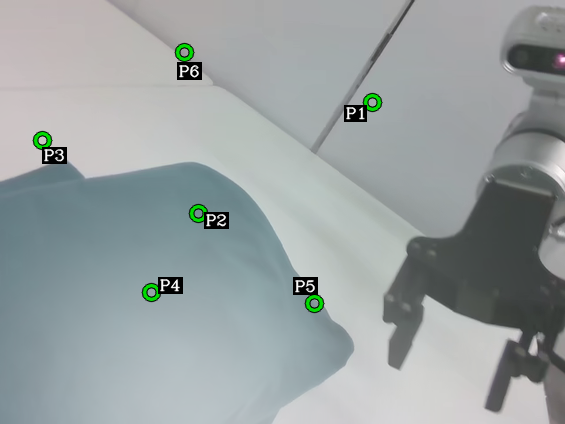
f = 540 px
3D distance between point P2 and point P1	520mm.
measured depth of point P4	277mm.
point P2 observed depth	327mm.
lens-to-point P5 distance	348mm.
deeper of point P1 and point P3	Point P1.
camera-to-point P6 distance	877mm.
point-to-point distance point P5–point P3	264mm.
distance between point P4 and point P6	678mm.
